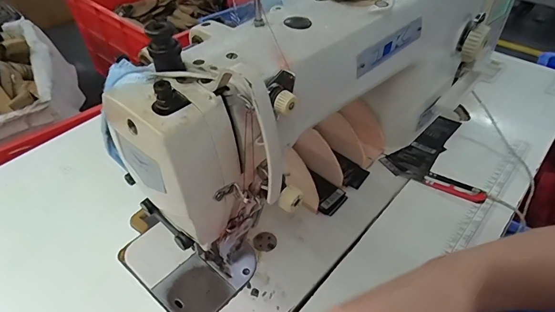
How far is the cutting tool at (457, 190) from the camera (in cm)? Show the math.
Edge pixels: (424, 178), (486, 199)
Actual span parallel to the image plane ~ 7.7 cm
Span in pixels = sqrt((486 - 424)**2 + (199 - 178)**2) = 65 px
Focal length ~ 380 px
Distance from the camera = focal length * actual span / span in pixels = 380 * 7.7 / 65 = 45.0 cm
